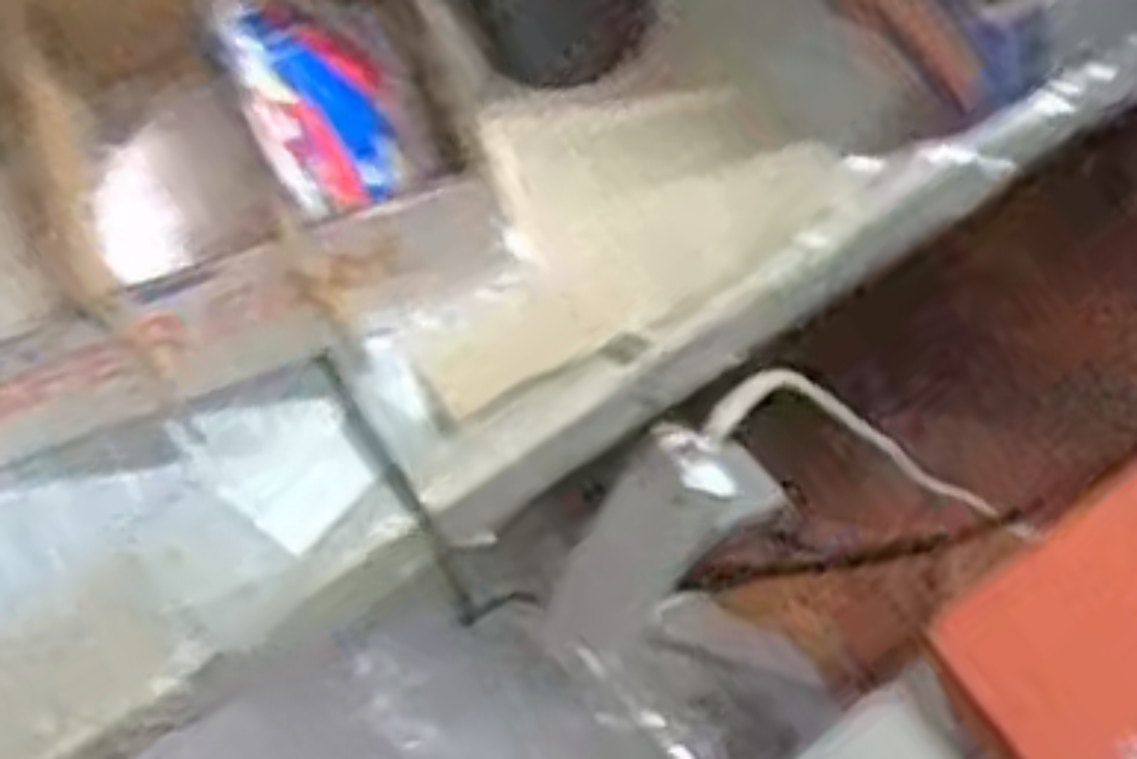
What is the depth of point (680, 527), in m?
0.752
